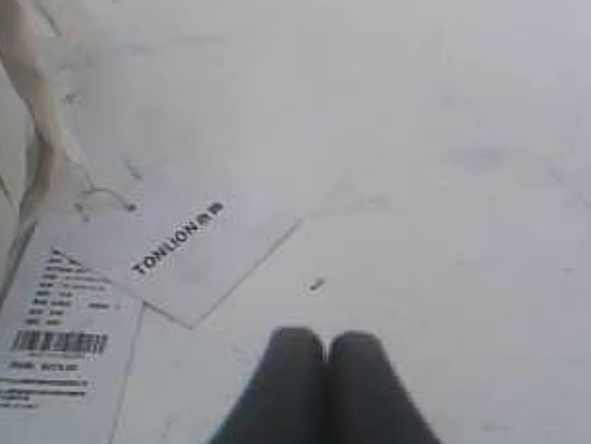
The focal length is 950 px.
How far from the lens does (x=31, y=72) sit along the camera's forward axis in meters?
0.35

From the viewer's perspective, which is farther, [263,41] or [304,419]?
[263,41]

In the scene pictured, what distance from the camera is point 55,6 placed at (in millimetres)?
377

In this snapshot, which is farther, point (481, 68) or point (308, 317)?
point (481, 68)

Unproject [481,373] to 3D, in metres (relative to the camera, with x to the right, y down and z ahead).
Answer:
(0.063, 0.051, 0.325)

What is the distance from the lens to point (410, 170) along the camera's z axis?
41.1 cm

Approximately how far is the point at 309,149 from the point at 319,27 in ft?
0.36

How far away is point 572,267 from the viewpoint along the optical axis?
0.36 meters

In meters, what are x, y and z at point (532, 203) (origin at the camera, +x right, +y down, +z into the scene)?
(0.098, -0.008, 0.392)

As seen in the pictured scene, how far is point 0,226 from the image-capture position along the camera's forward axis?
0.994ft

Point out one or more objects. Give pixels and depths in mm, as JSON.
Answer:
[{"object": "barcode", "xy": [53, 344], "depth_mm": 339}]

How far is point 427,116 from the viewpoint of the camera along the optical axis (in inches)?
17.37

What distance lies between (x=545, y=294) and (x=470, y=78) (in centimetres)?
15.1

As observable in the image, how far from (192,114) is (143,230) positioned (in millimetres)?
84

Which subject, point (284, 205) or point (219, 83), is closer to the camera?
point (284, 205)

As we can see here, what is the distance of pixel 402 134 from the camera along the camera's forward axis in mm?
433

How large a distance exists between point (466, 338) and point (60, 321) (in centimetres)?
14.4

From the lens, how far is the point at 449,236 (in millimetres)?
378
